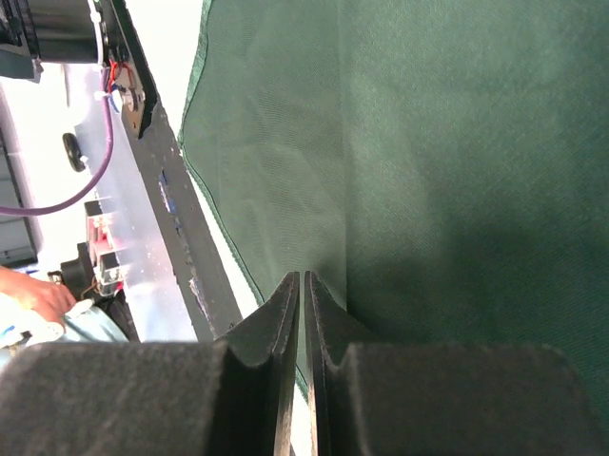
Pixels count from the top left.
**Question:** Is the cloth at pixel (409, 151) within 48 millimeters of the gripper's line of approach?
a. No
b. Yes
**Answer:** a

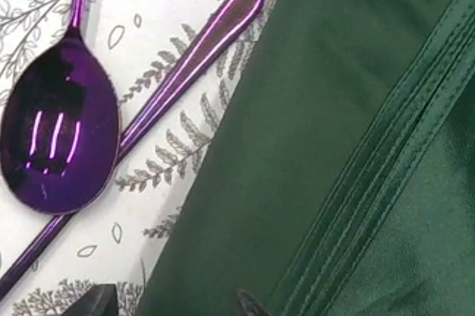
**Question:** Is the shiny purple spoon at pixel (59, 135) within 20 millimeters of the gripper's line of approach?
a. No
b. Yes
**Answer:** a

